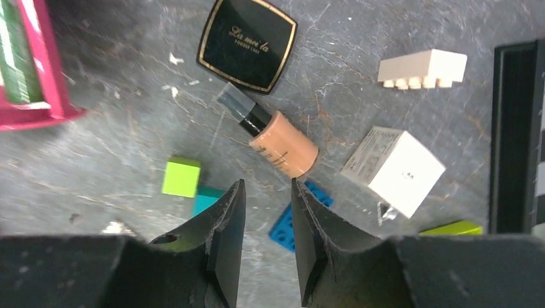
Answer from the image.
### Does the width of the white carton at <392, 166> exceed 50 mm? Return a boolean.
True

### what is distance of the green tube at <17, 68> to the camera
13.2 cm

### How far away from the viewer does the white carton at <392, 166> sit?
22.7 cm

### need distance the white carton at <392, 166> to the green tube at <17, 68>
24.5 cm

